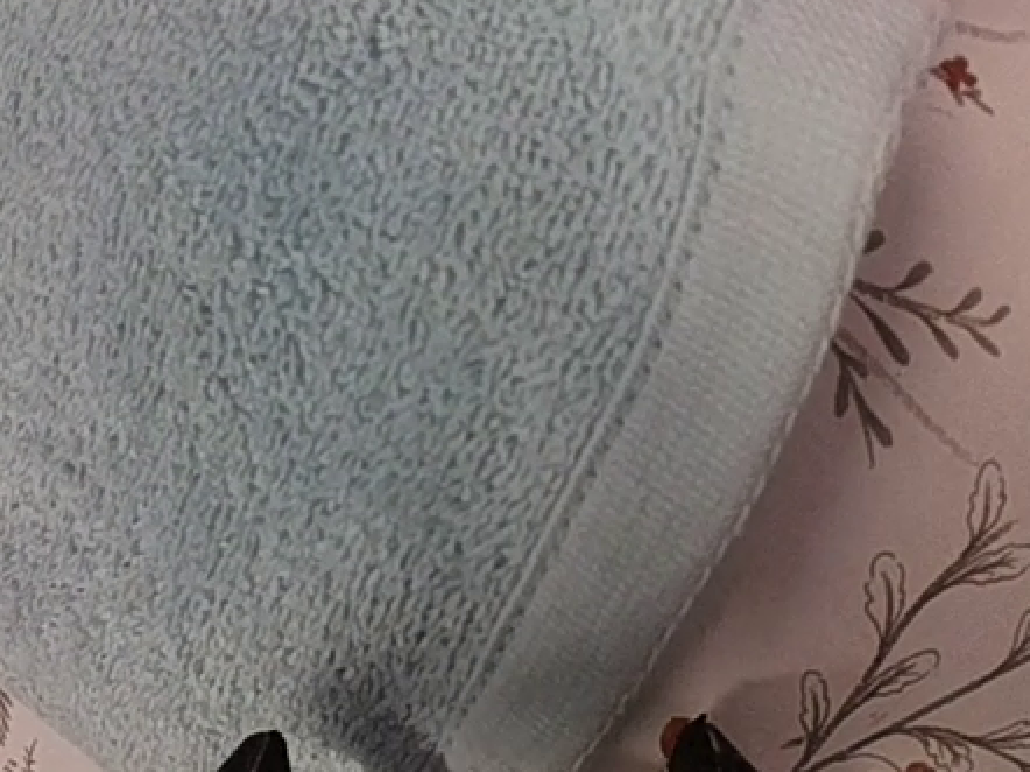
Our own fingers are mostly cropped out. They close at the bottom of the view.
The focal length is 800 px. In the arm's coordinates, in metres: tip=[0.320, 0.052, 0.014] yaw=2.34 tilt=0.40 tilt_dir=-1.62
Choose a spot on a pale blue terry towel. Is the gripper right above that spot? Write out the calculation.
Pale blue terry towel: pixel (292, 232)
Going straight down, the gripper lands at: (493, 738)
Offset right in the picture ≈ -0.024 m
Offset up in the picture ≈ 0.068 m
Picture right, in the arm's axes = (cos(yaw), sin(yaw)) = (cos(2.34), sin(2.34)) = (-0.696, 0.718)
Picture up, in the arm's axes = (-sin(yaw), cos(yaw)) = (-0.718, -0.696)
Move = offset right × picture right + offset up × picture up = -0.024 × (-0.696, 0.718) + 0.068 × (-0.718, -0.696) = (-0.032, -0.065) m
Goal = tip + move = (0.320, 0.052) + (-0.032, -0.065) = (0.288, -0.013) m
Distance to move = √((-0.032)² + (-0.065)²) = 0.072 m
Lined up (within 0.02 m)? 0.072 ≥ 0.02, so no
